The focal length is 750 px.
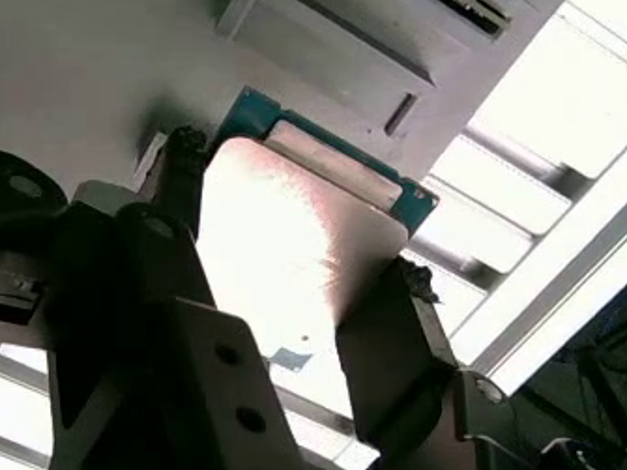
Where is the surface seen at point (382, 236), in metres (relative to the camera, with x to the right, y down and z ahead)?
(0.013, 0.001, 0.148)

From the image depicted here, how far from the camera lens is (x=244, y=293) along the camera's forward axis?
5.92 inches

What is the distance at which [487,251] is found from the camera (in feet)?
0.81

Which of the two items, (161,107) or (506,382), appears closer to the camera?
(161,107)

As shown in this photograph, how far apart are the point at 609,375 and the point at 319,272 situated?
1.22 m

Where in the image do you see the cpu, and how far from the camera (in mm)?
[283, 240], 145 mm

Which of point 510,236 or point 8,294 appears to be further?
point 510,236

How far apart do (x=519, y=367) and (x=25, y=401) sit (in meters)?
0.18

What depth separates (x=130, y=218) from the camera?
0.351 ft

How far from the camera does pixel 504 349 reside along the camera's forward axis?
0.882 feet

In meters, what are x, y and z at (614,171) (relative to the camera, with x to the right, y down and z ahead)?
(0.090, -0.019, 0.235)

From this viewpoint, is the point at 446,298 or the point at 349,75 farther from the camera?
the point at 446,298

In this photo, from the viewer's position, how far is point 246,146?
5.31 inches

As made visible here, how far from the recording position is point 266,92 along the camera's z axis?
20.7 centimetres

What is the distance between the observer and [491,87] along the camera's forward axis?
8.29 inches

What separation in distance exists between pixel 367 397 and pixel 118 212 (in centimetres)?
5.9

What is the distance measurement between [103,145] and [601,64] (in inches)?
5.57

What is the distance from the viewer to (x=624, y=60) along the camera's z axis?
0.22 meters
